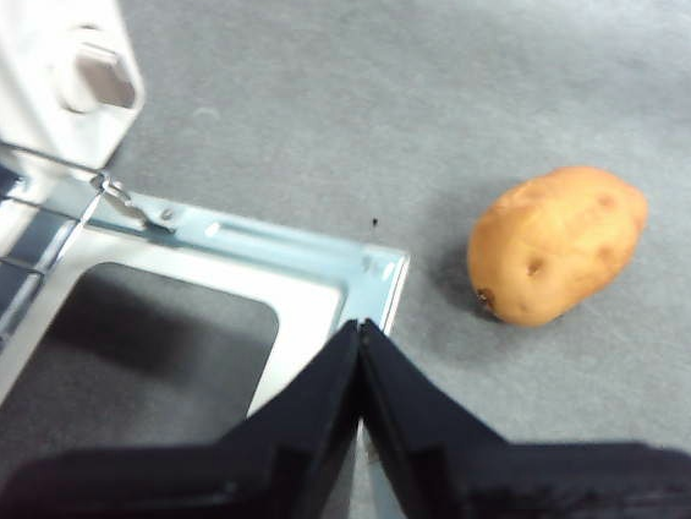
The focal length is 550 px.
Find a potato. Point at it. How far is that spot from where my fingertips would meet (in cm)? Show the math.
Where the fingertips would meet: pixel (363, 359), depth ≈ 12.3 cm
Potato: pixel (558, 245), depth ≈ 24.4 cm
Ahead = object depth - fingertip depth = 24.4 - 12.3 = 12.1 cm
Right of the fingertips ≈ 8.6 cm
Down from the fingertips ≈ -2.1 cm
Total distance = √(ahead² + right² + down²) = √(12.1² + 8.6² + (-2.1)²) = 15.0 cm
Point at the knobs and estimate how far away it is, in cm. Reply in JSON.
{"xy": [99, 77], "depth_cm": 23.7}
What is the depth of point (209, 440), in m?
0.24
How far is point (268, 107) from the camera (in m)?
0.34
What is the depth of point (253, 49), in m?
0.36
